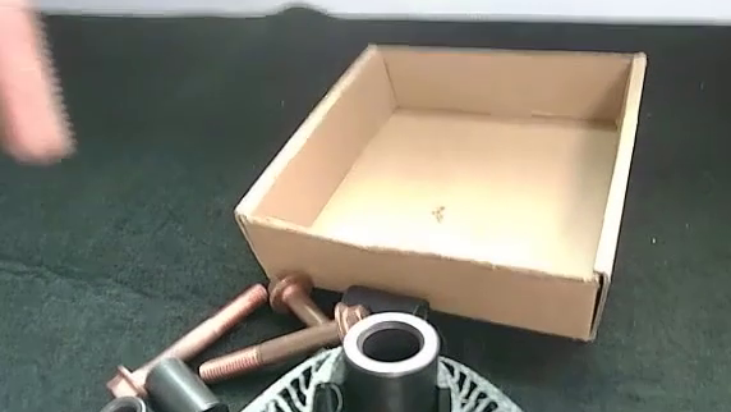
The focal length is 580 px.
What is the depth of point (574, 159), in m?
0.312
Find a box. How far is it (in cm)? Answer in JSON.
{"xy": [473, 168], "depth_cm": 32.2}
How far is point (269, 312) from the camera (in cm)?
27.8
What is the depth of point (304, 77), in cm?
45.0
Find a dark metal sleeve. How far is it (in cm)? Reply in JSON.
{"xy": [390, 408], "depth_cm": 11.4}
